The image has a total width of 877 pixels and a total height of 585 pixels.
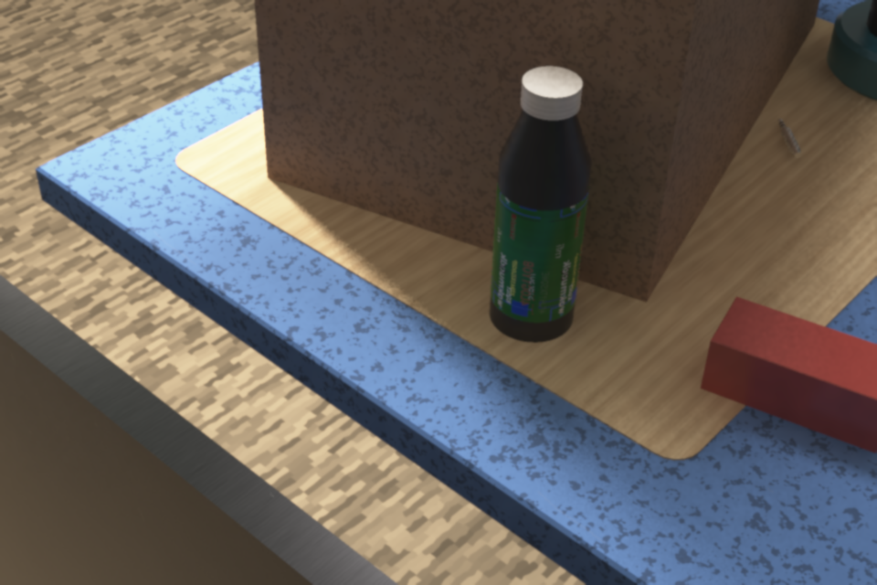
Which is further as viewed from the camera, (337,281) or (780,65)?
(780,65)

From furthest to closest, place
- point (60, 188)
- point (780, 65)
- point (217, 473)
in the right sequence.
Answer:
point (780, 65), point (60, 188), point (217, 473)

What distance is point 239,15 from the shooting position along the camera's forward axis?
110.50 inches

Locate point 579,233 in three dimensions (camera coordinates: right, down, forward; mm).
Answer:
(75, -31, 697)

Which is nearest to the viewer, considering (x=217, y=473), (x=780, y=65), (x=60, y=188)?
(x=217, y=473)

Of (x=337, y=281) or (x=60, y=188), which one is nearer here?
(x=337, y=281)

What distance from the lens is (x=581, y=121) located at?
710mm

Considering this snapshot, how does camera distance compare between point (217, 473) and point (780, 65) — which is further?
point (780, 65)

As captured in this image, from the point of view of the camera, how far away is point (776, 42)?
88.7 centimetres

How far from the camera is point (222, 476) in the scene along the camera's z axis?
0.483m

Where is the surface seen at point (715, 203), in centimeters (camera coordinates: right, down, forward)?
(17.7, -5.7, 83.9)

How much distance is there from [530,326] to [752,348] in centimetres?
12.1

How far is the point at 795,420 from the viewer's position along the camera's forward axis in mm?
687

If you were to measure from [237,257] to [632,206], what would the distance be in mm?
238

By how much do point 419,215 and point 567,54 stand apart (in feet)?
0.527

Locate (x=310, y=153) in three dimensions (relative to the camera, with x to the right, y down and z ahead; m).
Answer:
(-0.080, -0.087, 0.818)

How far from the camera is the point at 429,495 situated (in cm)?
178.3

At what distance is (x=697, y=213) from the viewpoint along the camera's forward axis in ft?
2.693

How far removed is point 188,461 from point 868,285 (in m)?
0.460

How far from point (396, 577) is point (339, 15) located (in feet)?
3.503

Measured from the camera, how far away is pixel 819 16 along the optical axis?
103.7 cm

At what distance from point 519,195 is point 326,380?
0.495 feet

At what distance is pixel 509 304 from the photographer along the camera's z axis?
0.721 meters
